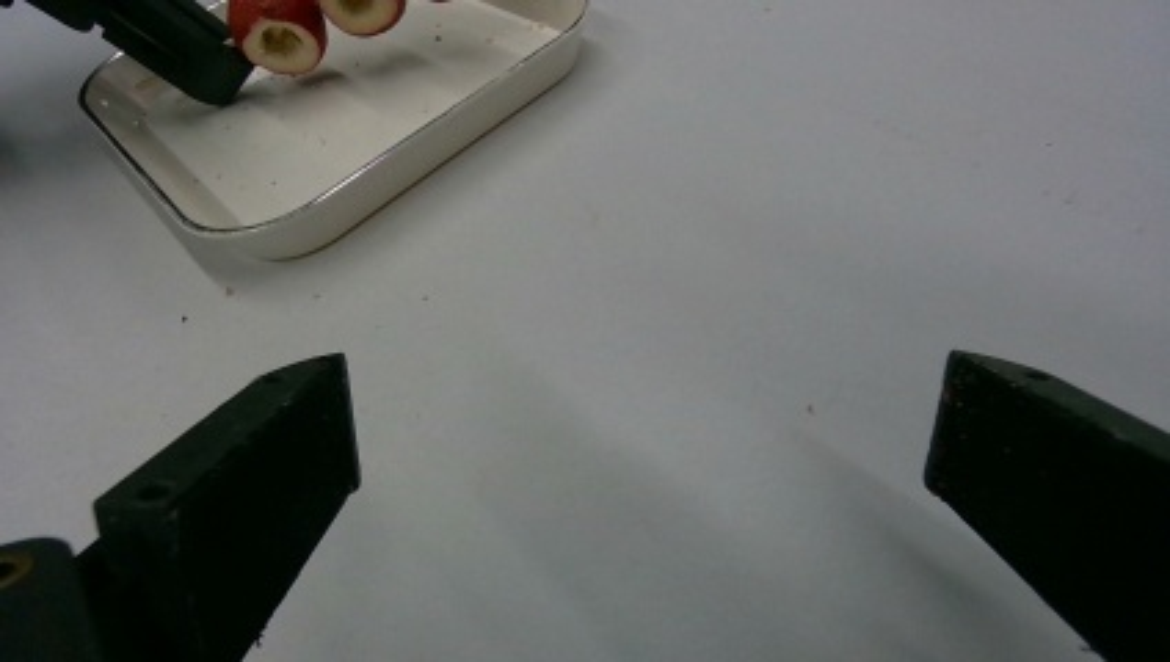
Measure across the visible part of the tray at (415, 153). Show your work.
Real span ≈ 12.8 cm
Edge pixels: (124, 170), (537, 97)
Span in the image = √((537 - 124)² + (170 - 97)²) = 419 px
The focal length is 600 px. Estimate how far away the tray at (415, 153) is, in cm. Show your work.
Depth = focal length · real span / span in the image = 600 · 12.8 / 419 = 18.3 cm
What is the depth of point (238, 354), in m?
0.155
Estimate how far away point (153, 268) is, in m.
0.180
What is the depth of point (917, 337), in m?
0.129
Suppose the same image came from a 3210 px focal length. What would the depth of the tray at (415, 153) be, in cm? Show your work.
Depth = focal length · real span / span in the image = 3210 · 12.8 / 419 = 98.1 cm
